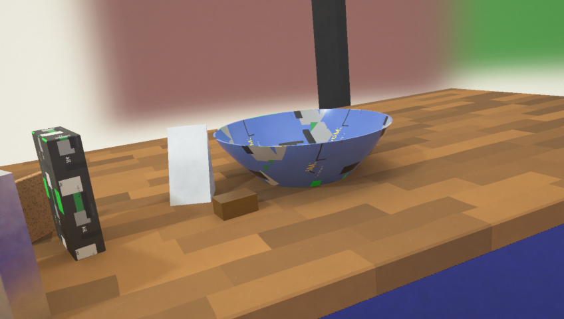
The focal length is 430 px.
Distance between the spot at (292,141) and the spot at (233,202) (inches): 9.7
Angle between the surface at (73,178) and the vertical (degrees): 0
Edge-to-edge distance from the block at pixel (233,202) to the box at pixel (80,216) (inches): 4.7
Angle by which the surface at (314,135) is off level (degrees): 49
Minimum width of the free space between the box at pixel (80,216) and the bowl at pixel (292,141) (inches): 6.6
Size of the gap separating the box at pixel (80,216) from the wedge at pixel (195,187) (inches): 3.8
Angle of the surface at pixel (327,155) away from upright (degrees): 36
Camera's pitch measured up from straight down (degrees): 75
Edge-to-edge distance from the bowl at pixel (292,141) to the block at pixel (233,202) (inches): 1.4
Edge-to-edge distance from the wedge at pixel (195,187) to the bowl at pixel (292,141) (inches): 0.3
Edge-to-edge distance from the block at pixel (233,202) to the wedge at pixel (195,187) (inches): 1.6
